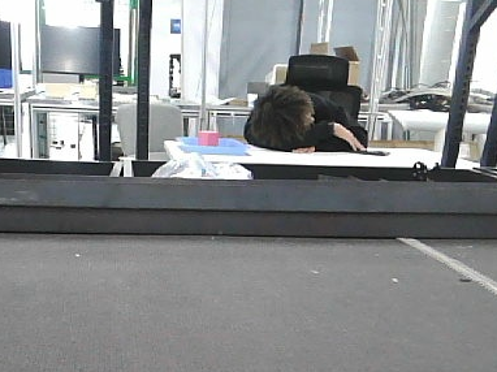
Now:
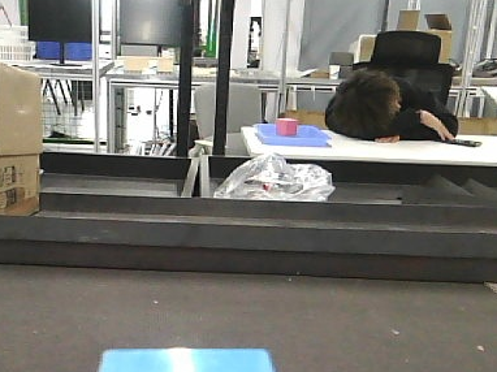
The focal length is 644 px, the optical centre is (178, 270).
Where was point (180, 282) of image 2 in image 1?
[102, 241]
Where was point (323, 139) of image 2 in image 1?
[243, 149]
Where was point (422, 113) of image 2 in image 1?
[334, 125]
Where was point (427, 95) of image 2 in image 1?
[338, 110]
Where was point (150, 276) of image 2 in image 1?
[71, 238]
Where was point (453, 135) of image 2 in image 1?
[364, 147]
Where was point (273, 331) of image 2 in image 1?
[197, 273]
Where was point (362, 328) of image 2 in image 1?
[283, 269]
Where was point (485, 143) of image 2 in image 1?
[393, 153]
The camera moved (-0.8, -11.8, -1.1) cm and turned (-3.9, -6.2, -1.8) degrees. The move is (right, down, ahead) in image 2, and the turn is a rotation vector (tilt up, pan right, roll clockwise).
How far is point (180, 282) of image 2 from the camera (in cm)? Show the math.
In image 1: (102, 241)
Lens distortion: small
With the camera's turn undone = (102, 241) rotated by (3.9, 6.2, 1.8) degrees = (173, 196)
Parallax in y = 196 − 282 = -86 px
Pixels from centre = 196 − 270 = -74 px
Depth = (focal length × move down − pixels from centre × move ahead) / parallax = (644 × (-11.8) − (-74) × (-1.1)) / (-86) = (-7599.2 − 81.4) / (-86) = -7680.6 / (-86) = 89.3 cm
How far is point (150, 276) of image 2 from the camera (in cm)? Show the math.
In image 1: (71, 238)
Lens distortion: small
With the camera's turn undone = (71, 238) rotated by (3.9, 6.2, 1.8) degrees = (143, 192)
Parallax in y = 192 − 276 = -84 px
Pixels from centre = 192 − 270 = -78 px
Depth = (focal length × move down − pixels from centre × move ahead) / parallax = (644 × (-11.8) − (-78) × (-1.1)) / (-84) = (-7599.2 − 85.8) / (-84) = -7685 / (-84) = 91.5 cm
